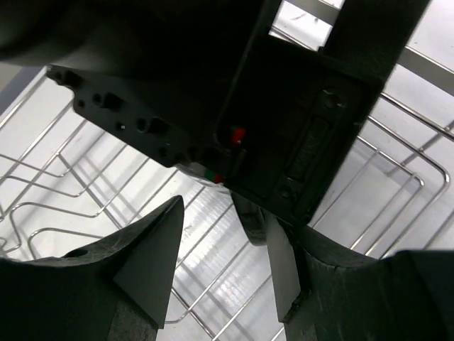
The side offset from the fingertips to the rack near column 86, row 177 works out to 155 millimeters to the left.
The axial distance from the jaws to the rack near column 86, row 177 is 102 millimeters.
